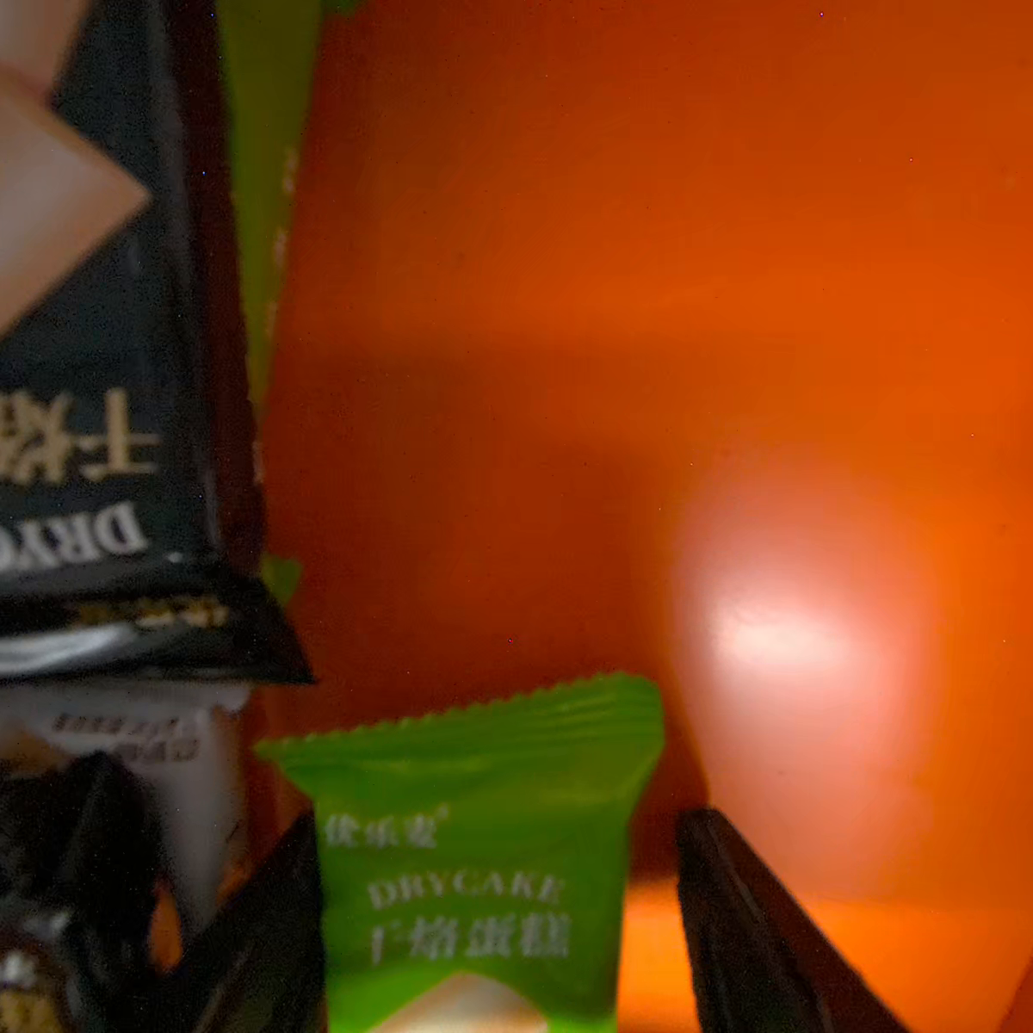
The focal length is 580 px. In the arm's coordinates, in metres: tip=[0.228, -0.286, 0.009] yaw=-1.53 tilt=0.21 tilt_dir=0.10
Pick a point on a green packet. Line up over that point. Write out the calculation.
Green packet: at (472, 895)
Where the gripper would land: (512, 833)
Offset right in the picture ~ -0.006 m
Offset up in the picture ~ 0.003 m
Picture right, in the arm's axes = (cos(yaw), sin(yaw)) = (cos(-1.53), sin(-1.53)) = (0.041, -0.999)
Picture up, in the arm's axes = (-sin(yaw), cos(yaw)) = (0.999, 0.041)
Move = offset right * picture right + offset up * picture up = -0.006 * (0.041, -0.999) + 0.003 * (0.999, 0.041) = (0.003, 0.006) m
Goal = tip + move = (0.228, -0.286) + (0.003, 0.006) = (0.231, -0.280) m
Length of the move = sqrt(0.003**2 + 0.006**2) = 0.007 m
Lined up already (within 0.02 m)? 0.007 < 0.02, so yes
